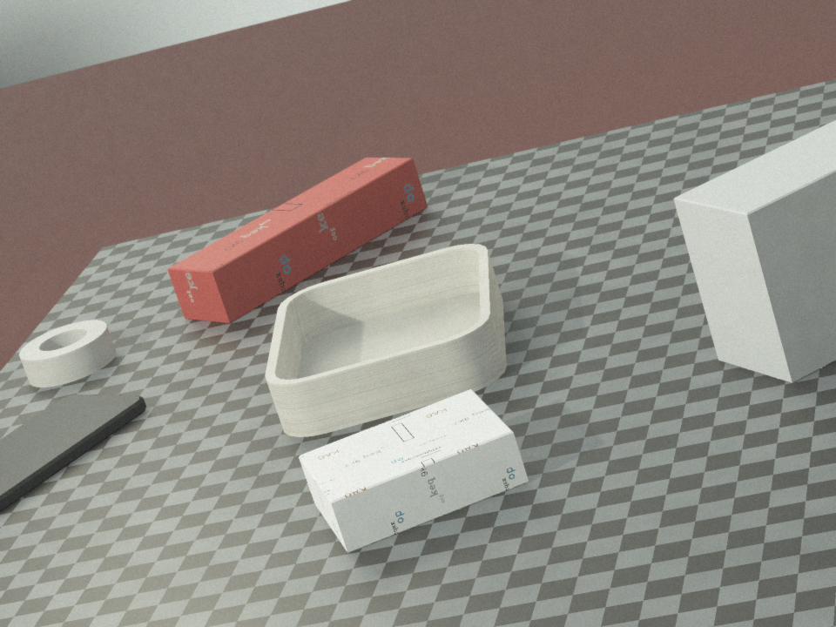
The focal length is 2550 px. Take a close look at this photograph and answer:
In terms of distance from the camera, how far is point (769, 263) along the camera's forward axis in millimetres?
1242

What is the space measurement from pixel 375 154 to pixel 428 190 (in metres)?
3.153

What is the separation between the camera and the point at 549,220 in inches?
63.54

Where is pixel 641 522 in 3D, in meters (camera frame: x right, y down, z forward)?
(0.102, 0.095, 1.166)

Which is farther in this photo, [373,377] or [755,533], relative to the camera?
[373,377]

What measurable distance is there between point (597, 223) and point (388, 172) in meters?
0.176

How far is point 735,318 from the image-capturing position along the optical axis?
1.283 meters

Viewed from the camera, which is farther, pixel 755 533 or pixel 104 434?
pixel 104 434

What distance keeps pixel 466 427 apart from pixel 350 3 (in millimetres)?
5059

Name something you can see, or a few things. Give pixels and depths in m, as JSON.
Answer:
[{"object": "tray", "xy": [385, 327], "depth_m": 1.508}]

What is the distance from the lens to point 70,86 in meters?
6.306

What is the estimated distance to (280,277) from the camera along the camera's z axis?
163.6 cm

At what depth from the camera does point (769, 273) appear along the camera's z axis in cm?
124.3

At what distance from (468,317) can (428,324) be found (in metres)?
0.025

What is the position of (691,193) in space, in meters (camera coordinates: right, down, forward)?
(0.138, -0.060, 1.284)

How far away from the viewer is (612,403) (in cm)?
130.6

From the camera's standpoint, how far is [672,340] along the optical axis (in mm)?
1362

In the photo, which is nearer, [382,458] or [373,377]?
[382,458]
